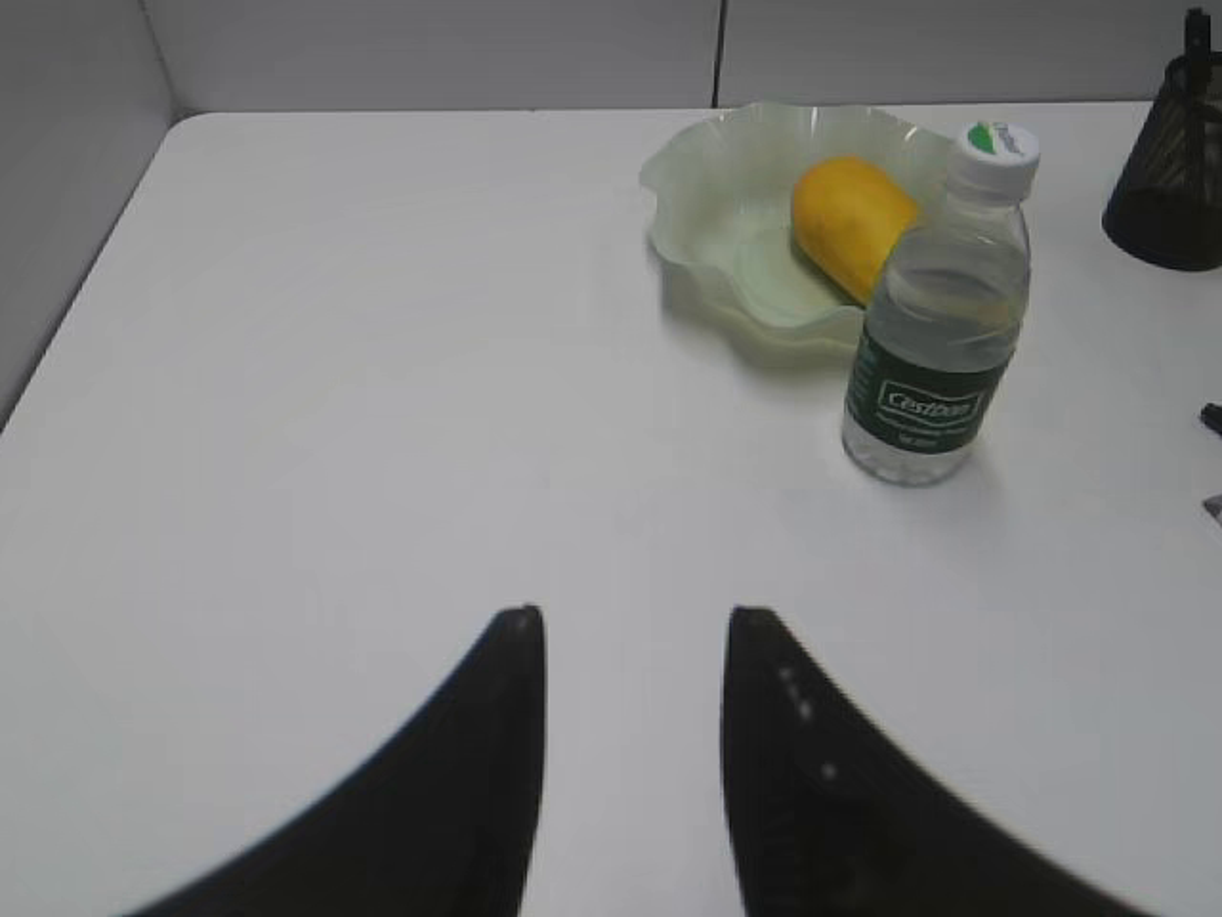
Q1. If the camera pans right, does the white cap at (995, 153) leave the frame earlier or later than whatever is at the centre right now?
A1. later

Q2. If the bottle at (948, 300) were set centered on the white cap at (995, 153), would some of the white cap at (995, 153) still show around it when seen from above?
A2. no

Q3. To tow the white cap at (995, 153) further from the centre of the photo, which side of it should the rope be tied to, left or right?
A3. right

